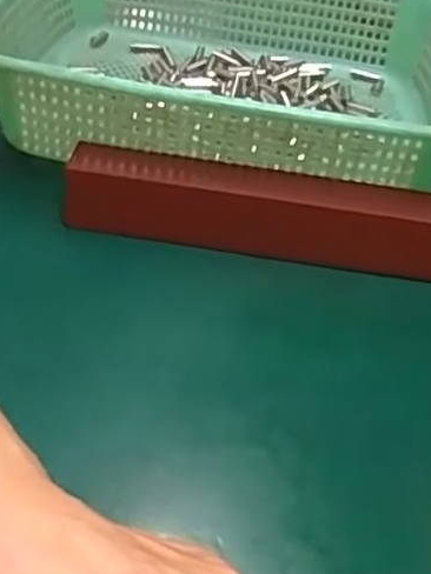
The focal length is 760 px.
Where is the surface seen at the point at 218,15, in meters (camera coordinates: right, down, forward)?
(0.002, -0.200, 0.537)

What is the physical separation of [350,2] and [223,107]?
217 mm

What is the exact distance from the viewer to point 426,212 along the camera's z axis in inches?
14.75

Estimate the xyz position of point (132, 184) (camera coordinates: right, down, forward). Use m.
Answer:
(-0.041, -0.052, 0.375)

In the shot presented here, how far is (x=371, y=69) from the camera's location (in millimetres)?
536

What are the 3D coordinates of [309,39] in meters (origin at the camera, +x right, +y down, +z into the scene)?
(0.070, -0.184, 0.541)

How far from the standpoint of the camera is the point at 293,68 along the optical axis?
20.58 inches

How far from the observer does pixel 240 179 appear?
0.383m

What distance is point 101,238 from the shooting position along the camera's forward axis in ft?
1.299

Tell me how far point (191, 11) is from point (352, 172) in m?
0.227

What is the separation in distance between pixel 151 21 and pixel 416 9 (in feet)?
0.627

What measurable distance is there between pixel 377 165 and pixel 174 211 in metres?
0.106

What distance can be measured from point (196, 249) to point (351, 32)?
239 millimetres

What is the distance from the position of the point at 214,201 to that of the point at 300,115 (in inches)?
2.40

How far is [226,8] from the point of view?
532 millimetres

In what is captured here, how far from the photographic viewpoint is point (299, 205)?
374mm

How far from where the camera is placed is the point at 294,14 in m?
0.527

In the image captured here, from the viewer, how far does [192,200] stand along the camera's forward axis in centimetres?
37.7
